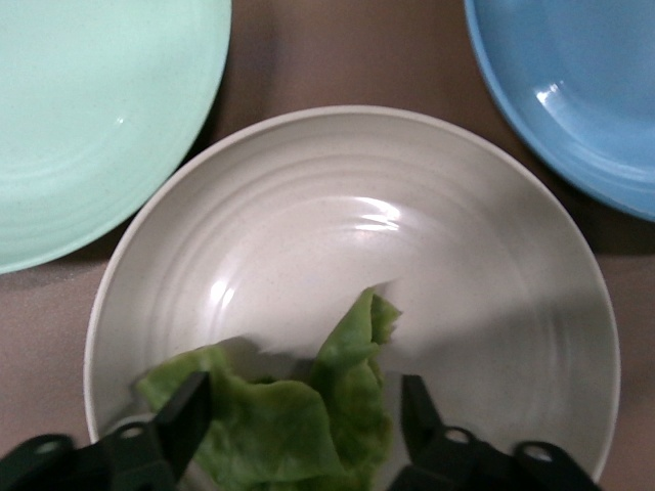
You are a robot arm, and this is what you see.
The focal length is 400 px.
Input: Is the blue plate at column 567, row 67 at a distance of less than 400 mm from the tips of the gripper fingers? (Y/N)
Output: Y.
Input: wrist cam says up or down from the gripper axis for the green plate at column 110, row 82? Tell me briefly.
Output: In the picture, up.
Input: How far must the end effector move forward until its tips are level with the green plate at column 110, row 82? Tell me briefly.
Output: Around 7 mm forward.
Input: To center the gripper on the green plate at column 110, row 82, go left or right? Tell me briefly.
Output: The answer is left.
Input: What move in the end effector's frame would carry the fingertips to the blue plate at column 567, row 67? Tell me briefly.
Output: It's 110 mm right, 139 mm up and 13 mm forward.
